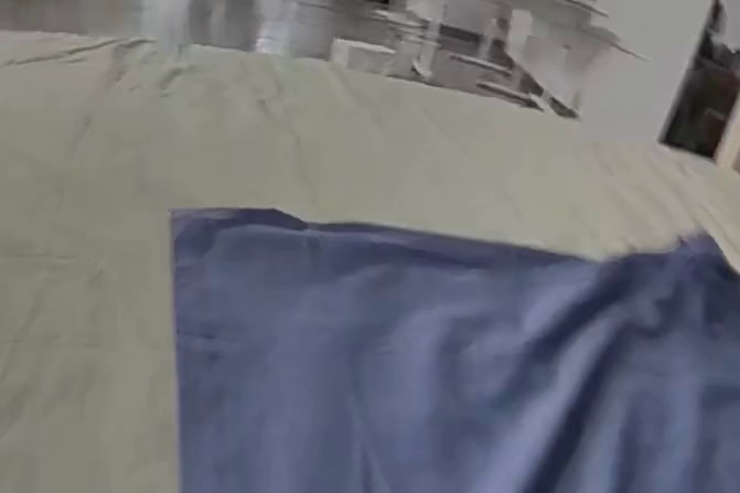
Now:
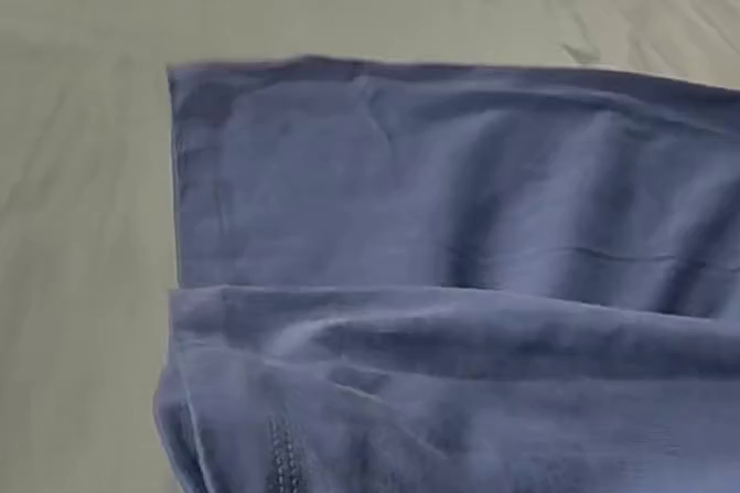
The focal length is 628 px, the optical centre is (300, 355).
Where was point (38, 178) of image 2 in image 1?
out of view
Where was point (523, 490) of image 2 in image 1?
out of view
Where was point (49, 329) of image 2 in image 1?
out of view
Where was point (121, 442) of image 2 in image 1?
out of view
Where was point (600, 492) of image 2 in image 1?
out of view
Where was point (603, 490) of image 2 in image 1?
out of view
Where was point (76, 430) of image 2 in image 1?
out of view
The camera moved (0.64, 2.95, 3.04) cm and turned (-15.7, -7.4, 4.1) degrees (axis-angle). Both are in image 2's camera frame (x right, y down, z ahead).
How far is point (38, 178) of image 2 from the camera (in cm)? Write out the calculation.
Same point in image 1: out of view, so can't triangulate
Depth by eye ≈ 25.7 cm
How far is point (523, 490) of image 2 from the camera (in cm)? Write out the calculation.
Same point in image 1: out of view, so can't triangulate
Depth by eye ≈ 15.2 cm
